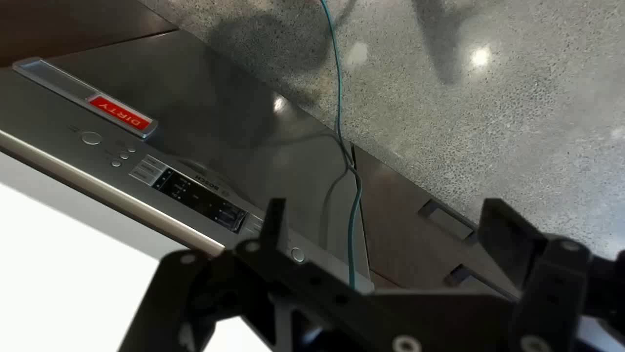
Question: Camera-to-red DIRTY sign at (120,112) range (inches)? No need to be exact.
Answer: about 20 in

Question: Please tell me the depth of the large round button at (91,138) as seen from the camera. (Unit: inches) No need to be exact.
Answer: about 17 in

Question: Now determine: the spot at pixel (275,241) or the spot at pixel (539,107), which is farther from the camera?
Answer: the spot at pixel (539,107)

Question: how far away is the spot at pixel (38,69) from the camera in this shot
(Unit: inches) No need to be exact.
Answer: about 19 in

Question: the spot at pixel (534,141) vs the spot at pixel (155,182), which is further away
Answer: the spot at pixel (534,141)

